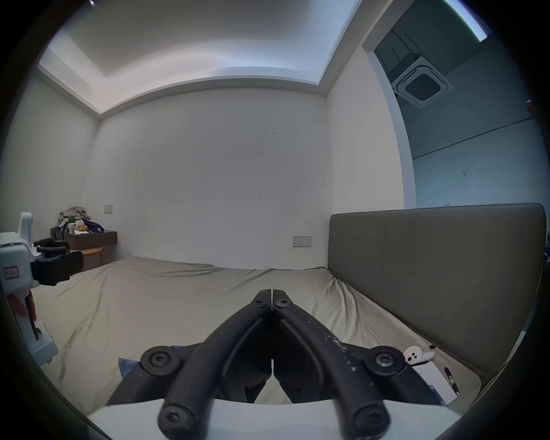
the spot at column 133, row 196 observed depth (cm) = 127.5
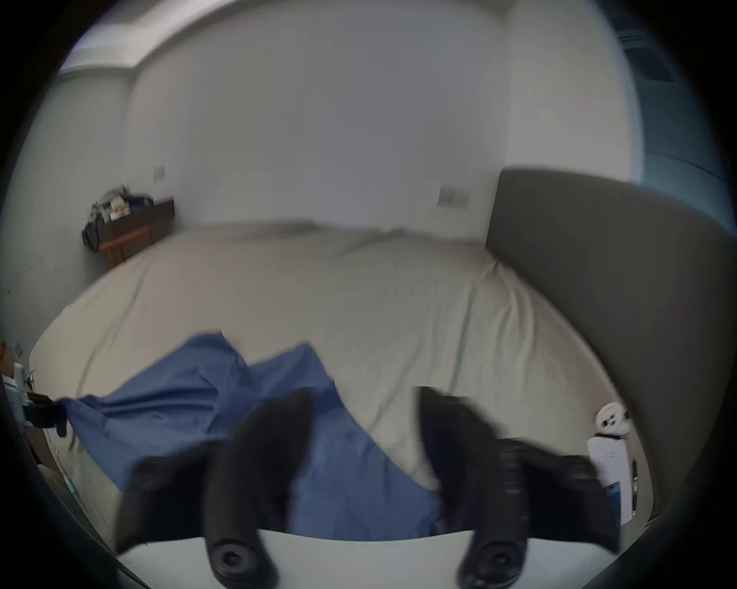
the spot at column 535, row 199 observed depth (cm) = 67.6
